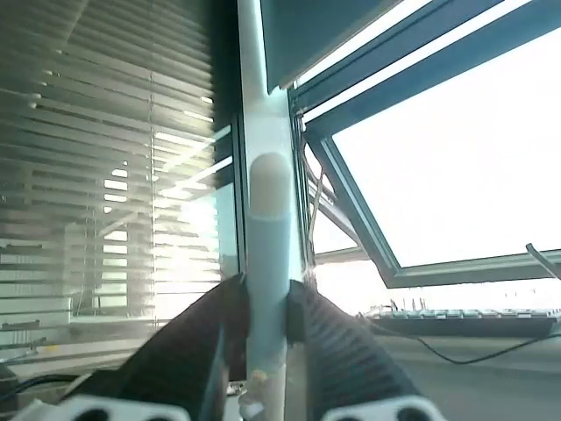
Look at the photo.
Q1. Which of the surface at (517, 201) and the surface at (54, 353) is the camera farther from?
A1. the surface at (517, 201)

Q2. Which sits closer to the camera, the surface at (476, 15) or the surface at (387, 136), in this frame?
A2. the surface at (476, 15)

Q3. What's the distance from my viewpoint to the surface at (443, 186)? I need it in cm.
A3. 75.9 cm

Q4. What distance is the surface at (408, 176) from the camera at? I need it in cm.
A4. 80.1 cm

Q5. What depth does the camera see the surface at (537, 267) at? I need it in cm.
A5. 68.1 cm

